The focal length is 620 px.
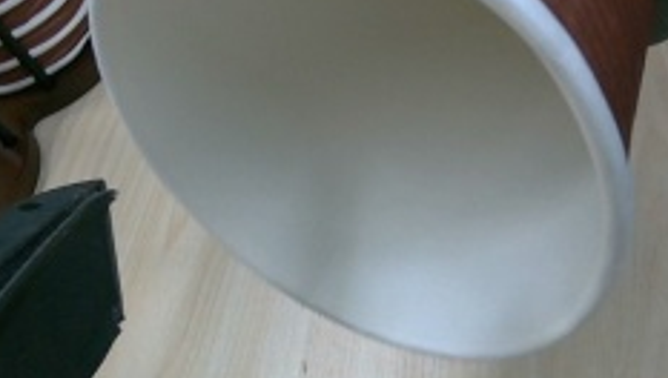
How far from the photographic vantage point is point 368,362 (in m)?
0.220

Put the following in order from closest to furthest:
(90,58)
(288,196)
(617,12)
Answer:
1. (617,12)
2. (288,196)
3. (90,58)

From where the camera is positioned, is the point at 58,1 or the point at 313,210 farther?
the point at 58,1

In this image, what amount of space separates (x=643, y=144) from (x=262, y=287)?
160 millimetres

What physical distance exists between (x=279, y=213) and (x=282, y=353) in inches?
4.69

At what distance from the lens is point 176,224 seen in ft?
0.904

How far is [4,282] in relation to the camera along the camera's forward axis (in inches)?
2.72

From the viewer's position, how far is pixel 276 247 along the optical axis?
0.407 feet

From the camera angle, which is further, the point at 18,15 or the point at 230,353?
the point at 18,15

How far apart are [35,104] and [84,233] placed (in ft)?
0.928

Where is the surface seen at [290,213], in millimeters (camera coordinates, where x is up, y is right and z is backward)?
(-5, -8, -125)

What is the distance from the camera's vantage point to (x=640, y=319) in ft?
0.666

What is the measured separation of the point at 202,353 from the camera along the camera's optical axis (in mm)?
239

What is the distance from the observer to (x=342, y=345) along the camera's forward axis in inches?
8.89

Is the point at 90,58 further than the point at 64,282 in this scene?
Yes

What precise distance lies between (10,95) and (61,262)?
299 mm

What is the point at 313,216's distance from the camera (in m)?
0.125

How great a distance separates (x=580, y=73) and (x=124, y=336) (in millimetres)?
229

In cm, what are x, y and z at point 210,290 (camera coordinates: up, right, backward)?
(-4.0, -4.8, -25.2)

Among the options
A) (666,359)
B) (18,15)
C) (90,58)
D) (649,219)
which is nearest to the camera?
(666,359)

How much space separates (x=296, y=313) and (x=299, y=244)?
0.118 meters

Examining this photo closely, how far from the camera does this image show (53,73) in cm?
33.3

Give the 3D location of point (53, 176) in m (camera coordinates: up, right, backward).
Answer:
(0.007, -0.137, -0.312)
